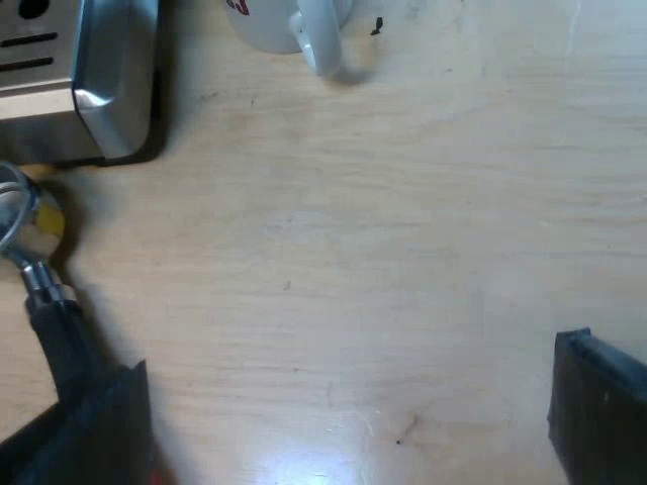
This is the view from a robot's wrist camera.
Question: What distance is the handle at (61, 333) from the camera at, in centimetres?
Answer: That's 31.0 cm.

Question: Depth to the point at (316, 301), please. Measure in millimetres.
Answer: About 320 mm.

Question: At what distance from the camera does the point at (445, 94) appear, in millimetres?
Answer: Maybe 348 mm.

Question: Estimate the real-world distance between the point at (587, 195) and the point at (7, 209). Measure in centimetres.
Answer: My estimate is 30.5 cm.

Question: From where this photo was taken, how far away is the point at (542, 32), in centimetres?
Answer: Estimated at 35.1 cm.

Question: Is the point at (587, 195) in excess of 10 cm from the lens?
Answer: Yes.

